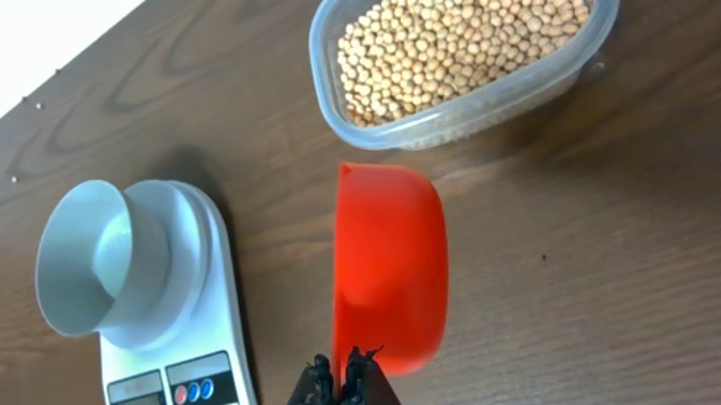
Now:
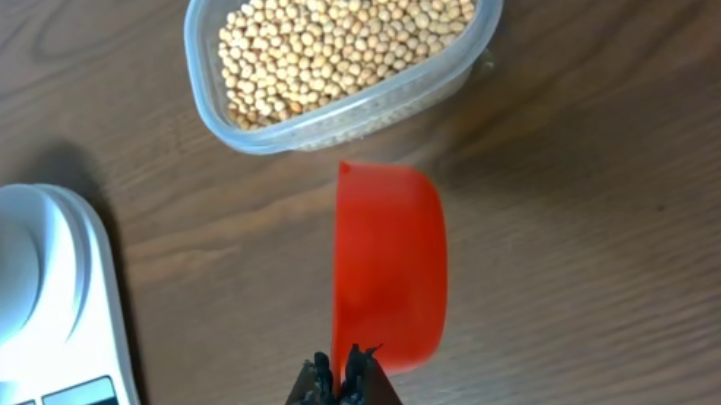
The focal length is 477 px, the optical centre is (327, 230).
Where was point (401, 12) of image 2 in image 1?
[513, 17]
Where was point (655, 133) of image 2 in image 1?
out of view
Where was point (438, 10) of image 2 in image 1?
[550, 14]
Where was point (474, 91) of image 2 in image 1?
[583, 91]
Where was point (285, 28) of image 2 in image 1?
[400, 36]
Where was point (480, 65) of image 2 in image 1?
[590, 65]
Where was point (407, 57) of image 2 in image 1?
[518, 59]
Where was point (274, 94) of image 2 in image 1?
[388, 96]
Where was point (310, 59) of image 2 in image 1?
[424, 63]
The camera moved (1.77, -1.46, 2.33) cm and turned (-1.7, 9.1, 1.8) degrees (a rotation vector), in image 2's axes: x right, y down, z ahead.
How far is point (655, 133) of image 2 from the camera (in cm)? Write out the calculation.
In image 1: out of view, so can't triangulate
Estimated depth: about 23.5 cm
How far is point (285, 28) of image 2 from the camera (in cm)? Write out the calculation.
In image 1: (400, 36)
Lens distortion: small
With the camera's turn undone = (400, 36) rotated by (1.7, -9.1, -1.8) degrees = (318, 20)
Shift in x = 318 - 285 = 33 px
Pixels from centre = 318 - 327 = -9 px
Depth = (focal length * move right - pixels from centre * move ahead) / shift = (477 * 1.77 - (-9) * 2.33) / 33 = (844.29 - (-20.97)) / 33 = 865.26 / 33 = 26.2 cm
